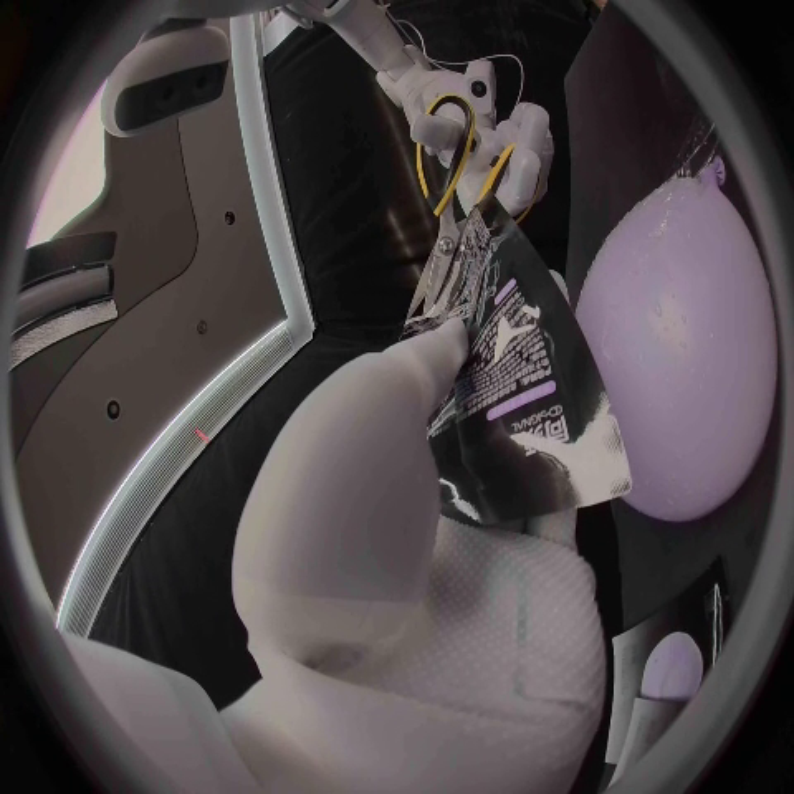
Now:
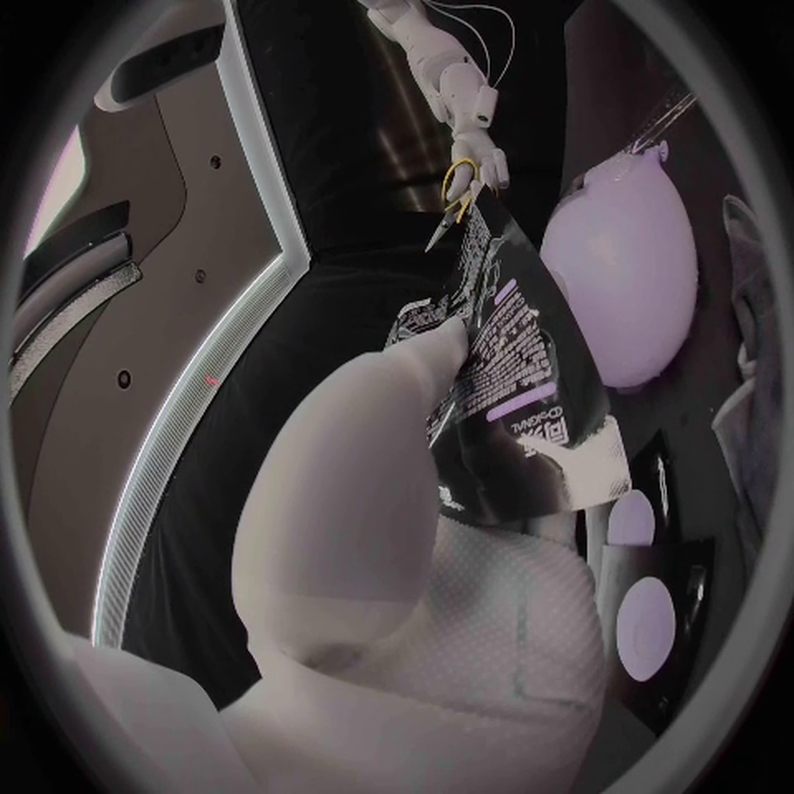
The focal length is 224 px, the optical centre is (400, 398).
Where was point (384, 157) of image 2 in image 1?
[391, 234]
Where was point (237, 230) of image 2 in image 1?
[243, 288]
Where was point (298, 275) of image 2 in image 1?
[301, 343]
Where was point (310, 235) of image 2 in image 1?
[315, 305]
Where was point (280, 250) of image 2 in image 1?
[285, 316]
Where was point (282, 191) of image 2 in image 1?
[291, 257]
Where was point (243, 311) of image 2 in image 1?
[242, 371]
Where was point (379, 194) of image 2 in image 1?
[384, 270]
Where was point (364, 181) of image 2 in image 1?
[370, 256]
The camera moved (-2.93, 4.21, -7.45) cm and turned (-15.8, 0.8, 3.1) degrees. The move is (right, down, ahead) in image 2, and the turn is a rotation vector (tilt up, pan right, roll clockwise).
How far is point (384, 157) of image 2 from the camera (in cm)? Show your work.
In image 1: (391, 234)
Lens distortion: too large to triangulate
Estimated depth ≈ 96.5 cm
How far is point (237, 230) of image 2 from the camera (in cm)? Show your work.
In image 1: (243, 288)
Lens distortion: too large to triangulate
Estimated depth ≈ 102.1 cm
